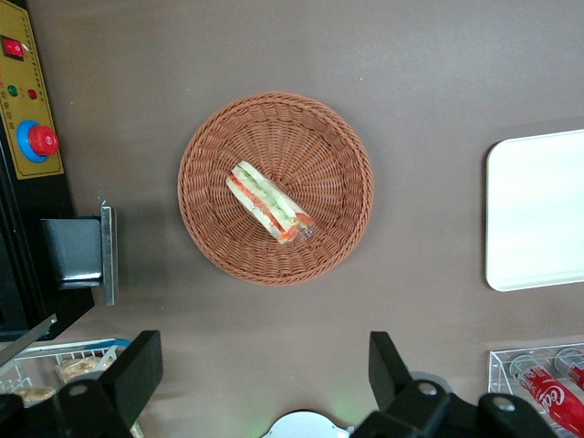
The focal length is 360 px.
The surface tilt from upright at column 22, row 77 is 3°.
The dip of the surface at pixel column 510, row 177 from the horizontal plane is 1°.
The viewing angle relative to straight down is 15°.
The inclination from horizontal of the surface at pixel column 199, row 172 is 58°.
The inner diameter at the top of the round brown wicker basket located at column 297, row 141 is 10.8 inches.
